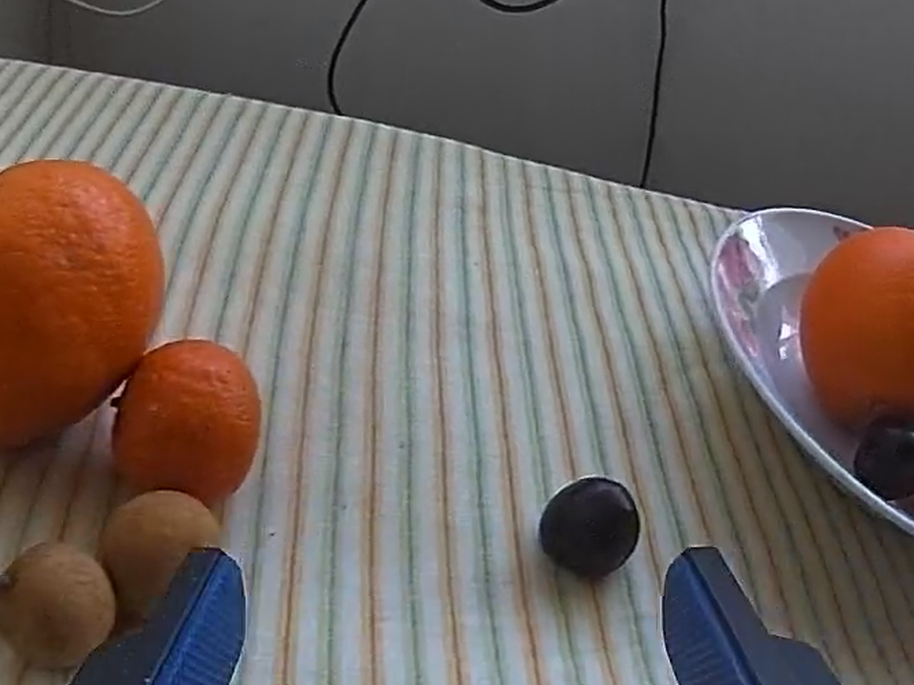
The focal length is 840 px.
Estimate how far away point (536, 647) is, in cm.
18.4
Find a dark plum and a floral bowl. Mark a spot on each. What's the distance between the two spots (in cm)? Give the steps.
Dark plum: pixel (587, 526), depth ≈ 19.5 cm
Floral bowl: pixel (753, 292), depth ≈ 27.9 cm
Difference in the image plane ≈ 9.5 cm
Depth difference = 27.9 − 19.5 = 8.4 cm
Total distance = √(difference in the image plane² + depth difference²) = √(9.5² + 8.4²) = 12.7 cm
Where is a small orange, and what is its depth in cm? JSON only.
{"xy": [187, 422], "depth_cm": 17.5}
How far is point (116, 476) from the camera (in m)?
0.19
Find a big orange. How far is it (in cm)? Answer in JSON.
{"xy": [21, 304], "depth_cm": 15.3}
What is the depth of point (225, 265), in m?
0.26
